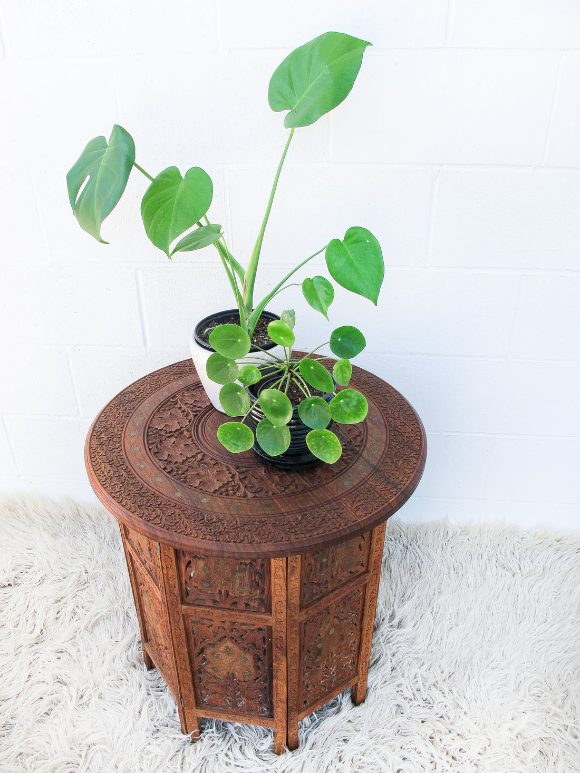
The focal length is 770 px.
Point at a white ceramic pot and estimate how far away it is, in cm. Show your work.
Pixel: (207, 350)
Endpoints: (200, 380), (263, 311)
Size in pixels = √((263 - 200)² + (380 - 311)²) = 93 px
Physical size ≈ 15.4 cm
Depth = focal length × physical size / size in pixels = 770 × 15.4 / 93 = 127.5 cm
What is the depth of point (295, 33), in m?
1.318
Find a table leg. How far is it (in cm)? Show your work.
Pixel: (369, 612)
Endpoints: (356, 705), (381, 524)
Size in pixels = √((381 - 356)² + (705 - 524)²) = 183 px
Physical size ≈ 30.4 cm
Depth = focal length × physical size / size in pixels = 770 × 30.4 / 183 = 127.9 cm
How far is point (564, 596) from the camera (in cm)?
157.1
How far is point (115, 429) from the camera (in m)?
1.290
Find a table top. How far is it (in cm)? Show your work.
Pixel: (240, 489)
Endpoints: (85, 461), (417, 480)
Size in pixels = √((417 - 85)² + (480 - 461)²) = 333 px
Physical size ≈ 51.0 cm
Depth = focal length × physical size / size in pixels = 770 × 51.0 / 333 = 117.9 cm
